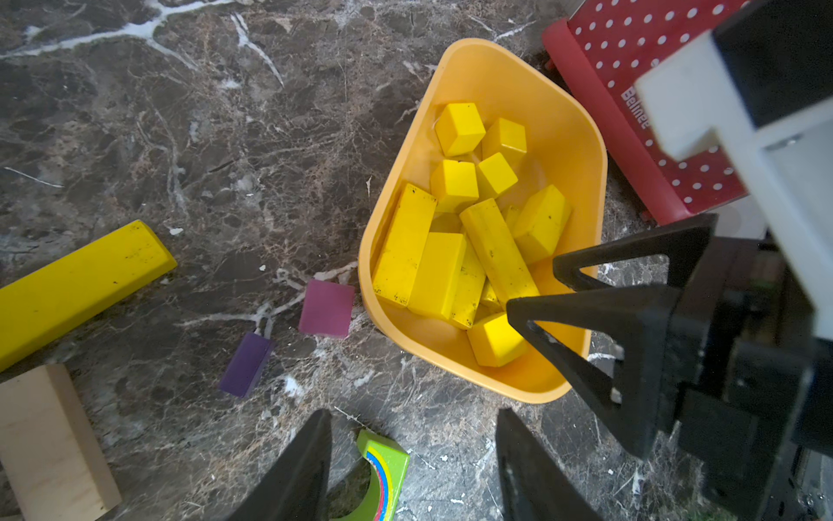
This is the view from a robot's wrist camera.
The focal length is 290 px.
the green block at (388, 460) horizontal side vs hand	left
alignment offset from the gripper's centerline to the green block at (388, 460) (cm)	left by 1.4, down by 8.7
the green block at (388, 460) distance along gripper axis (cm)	4.0
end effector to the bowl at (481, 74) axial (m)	0.236
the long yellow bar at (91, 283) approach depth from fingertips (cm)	7.3
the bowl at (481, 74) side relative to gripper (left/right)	right
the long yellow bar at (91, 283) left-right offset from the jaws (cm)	left by 17.4
